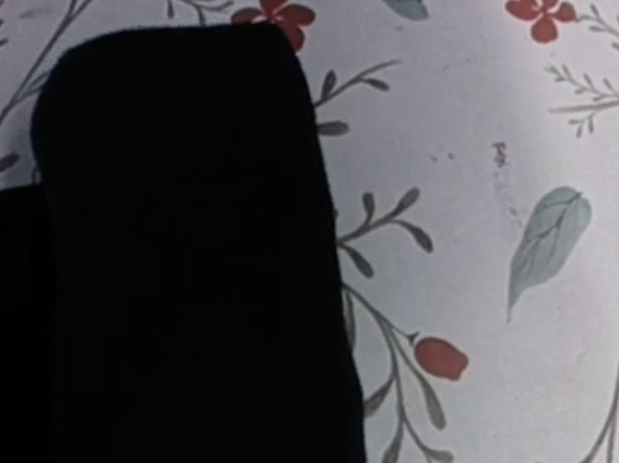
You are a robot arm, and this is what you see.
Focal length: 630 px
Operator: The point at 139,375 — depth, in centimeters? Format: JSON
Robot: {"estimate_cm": 7.1}
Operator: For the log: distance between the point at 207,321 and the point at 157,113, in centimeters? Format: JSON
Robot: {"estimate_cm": 3.0}
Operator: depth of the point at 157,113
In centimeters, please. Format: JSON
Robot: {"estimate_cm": 8.5}
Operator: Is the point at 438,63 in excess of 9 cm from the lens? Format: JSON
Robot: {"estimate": true}
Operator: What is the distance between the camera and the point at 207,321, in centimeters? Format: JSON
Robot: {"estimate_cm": 7.5}
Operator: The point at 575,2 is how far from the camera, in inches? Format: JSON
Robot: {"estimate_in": 5.5}
